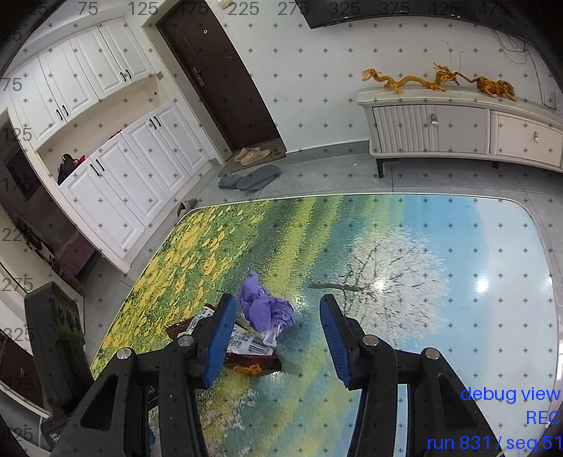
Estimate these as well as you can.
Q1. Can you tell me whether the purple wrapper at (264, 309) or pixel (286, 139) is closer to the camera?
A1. The purple wrapper at (264, 309) is closest.

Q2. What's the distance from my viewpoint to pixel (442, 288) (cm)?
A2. Roughly 13.4 centimeters from the viewpoint.

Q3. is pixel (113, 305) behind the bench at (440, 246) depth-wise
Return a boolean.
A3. True

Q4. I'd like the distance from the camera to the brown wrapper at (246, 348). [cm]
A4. Depth: 14.9 centimeters.

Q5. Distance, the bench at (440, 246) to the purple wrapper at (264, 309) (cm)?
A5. My estimate is 16.3 centimeters.

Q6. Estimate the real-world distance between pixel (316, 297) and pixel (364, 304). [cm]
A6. I'd say 4.3 centimeters.

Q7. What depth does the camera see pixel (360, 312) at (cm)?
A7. It's roughly 15.7 centimeters from the lens.

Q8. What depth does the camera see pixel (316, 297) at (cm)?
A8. Close to 18.3 centimeters.

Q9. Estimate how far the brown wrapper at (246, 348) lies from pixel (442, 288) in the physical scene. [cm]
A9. ~16.1 centimeters

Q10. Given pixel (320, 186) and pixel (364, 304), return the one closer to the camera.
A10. The closer one is pixel (364, 304).

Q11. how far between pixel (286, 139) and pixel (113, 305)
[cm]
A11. Around 183.1 centimeters, point to point.

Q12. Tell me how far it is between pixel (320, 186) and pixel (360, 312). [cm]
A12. Roughly 105.7 centimeters in a straight line.

